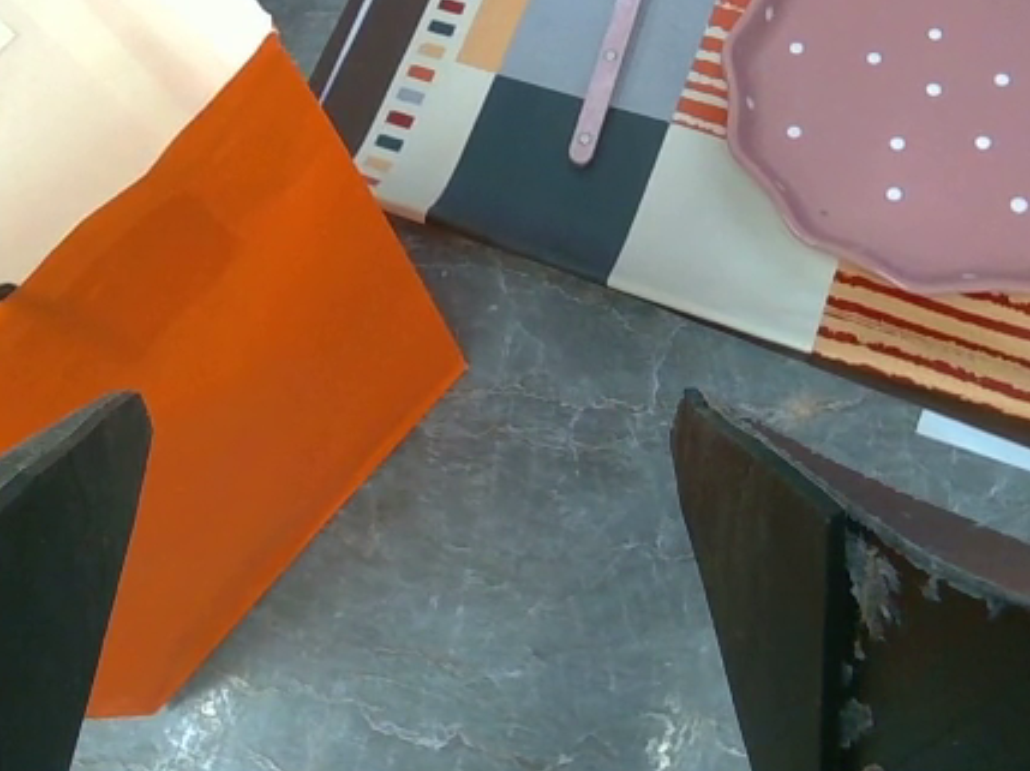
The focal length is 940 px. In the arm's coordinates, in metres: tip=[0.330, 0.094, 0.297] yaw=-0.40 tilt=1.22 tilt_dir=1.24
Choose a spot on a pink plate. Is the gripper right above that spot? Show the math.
Pink plate: pixel (961, 78)
Spot straight below the gripper: (538, 551)
Gap right in the image ≈ 0.206 m
Gap up in the image ≈ 0.201 m
Image right, in the arm's axes = (cos(yaw), sin(yaw)) = (cos(-0.40), sin(-0.40)) = (0.921, -0.389)
Image up, in the arm's axes = (-sin(yaw), cos(yaw)) = (0.389, 0.921)
Move = gap right × image right + gap up × image up = 0.206 × (0.921, -0.389) + 0.201 × (0.389, 0.921) = (0.268, 0.105) m
Target = tip + move = (0.330, 0.094) + (0.268, 0.105) = (0.598, 0.199) m
Length of the move = √(0.268² + 0.105²) = 0.288 m
Lined up (within 0.02 m)? 0.288 ≥ 0.02, so no
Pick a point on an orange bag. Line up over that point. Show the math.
Orange bag: pixel (241, 289)
Spot straight below the gripper: (538, 551)
Gap right in the image ≈ -0.061 m
Gap up in the image ≈ 0.054 m
Image right, in the arm's axes = (cos(yaw), sin(yaw)) = (cos(-0.40), sin(-0.40)) = (0.921, -0.389)
Image up, in the arm's axes = (-sin(yaw), cos(yaw)) = (0.389, 0.921)
Move = gap right × image right + gap up × image up = -0.061 × (0.921, -0.389) + 0.054 × (0.389, 0.921) = (-0.035, 0.073) m
Target = tip + move = (0.330, 0.094) + (-0.035, 0.073) = (0.295, 0.167) m
Length of the move = √((-0.035)² + 0.073²) = 0.081 m
Lined up to begin with (within 0.02 m)? 0.081 ≥ 0.02, so no
